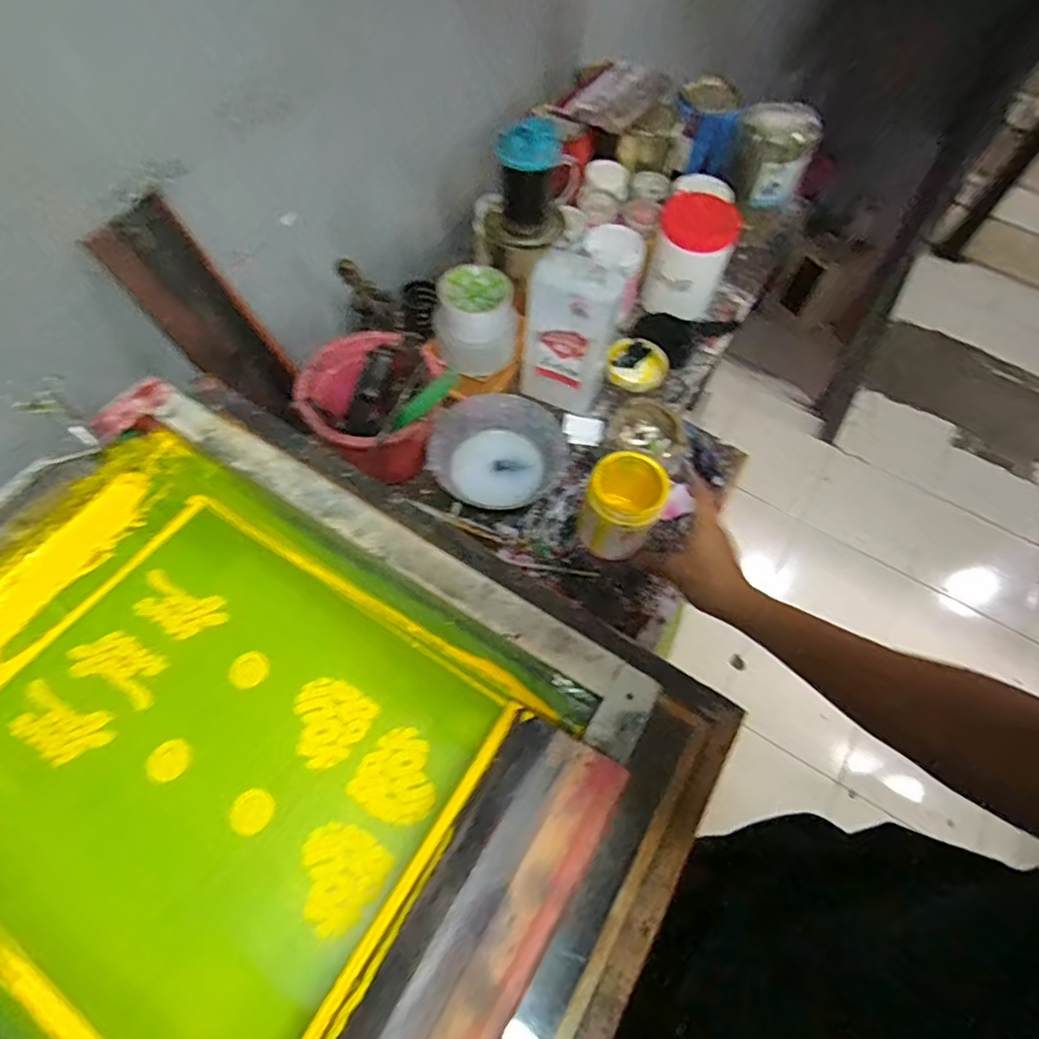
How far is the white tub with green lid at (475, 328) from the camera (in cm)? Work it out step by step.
Edge pixels: (475, 264), (475, 378)
True size ≈ 14.2 cm
Size in the image = 378 − 264 = 114 px
Focal length ≈ 580 px
Distance from the camera = focal length × true size / size in the image = 580 × 14.2 / 114 = 72.2 cm
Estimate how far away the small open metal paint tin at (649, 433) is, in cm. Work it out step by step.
Edge pixels: (604, 435), (685, 435)
True size ≈ 10.3 cm
Size in the image = 685 − 604 = 81 px
Distance from the camera = focal length × true size / size in the image = 580 × 10.3 / 81 = 73.8 cm
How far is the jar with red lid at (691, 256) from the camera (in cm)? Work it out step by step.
Edge pixels: (710, 193), (678, 319)
True size ≈ 18.8 cm
Size in the image = √((710 − 678)² + (319 − 193)²) = 130 px
Distance from the camera = focal length × true size / size in the image = 580 × 18.8 / 130 = 83.9 cm
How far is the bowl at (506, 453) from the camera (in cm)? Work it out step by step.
Edge pixels: (426, 453), (569, 453)
True size ≈ 17.3 cm
Size in the image = 569 − 426 = 143 px
Distance from the camera = focal length × true size / size in the image = 580 × 17.3 / 143 = 70.2 cm
